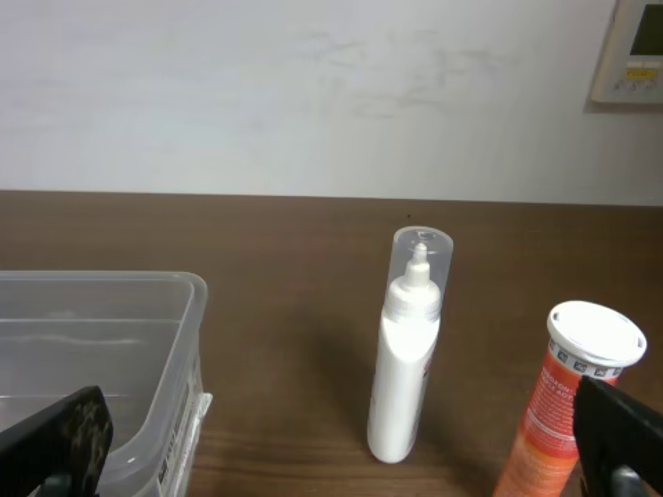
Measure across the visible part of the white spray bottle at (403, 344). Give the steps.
Real size ≈ 2.8 cm
Edges: (379, 340), (433, 349)
Size in pixels = √((433 - 379)² + (349 - 340)²) = 55 px
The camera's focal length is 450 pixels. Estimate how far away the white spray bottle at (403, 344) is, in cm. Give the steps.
Distance = focal length · real size / size in pixels = 450 · 2.8 / 55 = 22.9 cm
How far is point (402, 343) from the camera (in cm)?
22.6
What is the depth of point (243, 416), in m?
0.30
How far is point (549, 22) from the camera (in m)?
0.52
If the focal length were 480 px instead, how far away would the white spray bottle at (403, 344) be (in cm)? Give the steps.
Distance = focal length · real size / size in pixels = 480 · 2.8 / 55 = 24.4 cm
